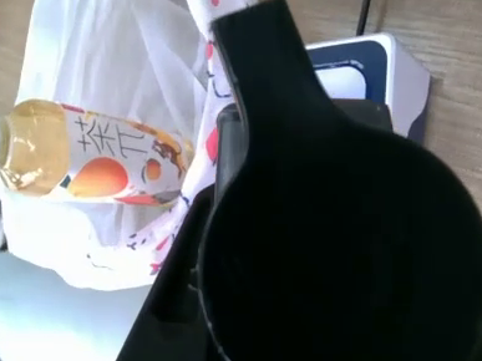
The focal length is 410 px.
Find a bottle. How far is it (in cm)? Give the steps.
Location: (66, 152)
Opposite edges: (54, 198), (75, 107)
Size in the image = √((75 − 54)² + (198 − 107)²) = 93 px
Actual size ≈ 6.5 cm
Depth = focal length × actual size ÷ size in the image = 410 × 6.5 ÷ 93 = 28.7 cm
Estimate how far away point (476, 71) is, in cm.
22.4
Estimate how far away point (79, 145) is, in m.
0.278
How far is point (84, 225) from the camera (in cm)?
38.0
